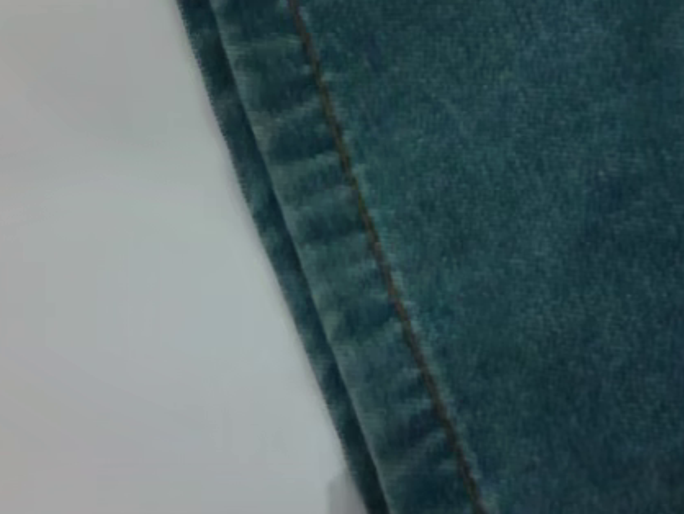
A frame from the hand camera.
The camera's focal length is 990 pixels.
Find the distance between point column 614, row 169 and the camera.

Approximately 0.188 m

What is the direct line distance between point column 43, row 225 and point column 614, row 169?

Approximately 0.118 m

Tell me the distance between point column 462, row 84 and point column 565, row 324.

Approximately 0.049 m

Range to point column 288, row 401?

Approximately 0.206 m

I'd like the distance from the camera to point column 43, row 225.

Approximately 0.212 m

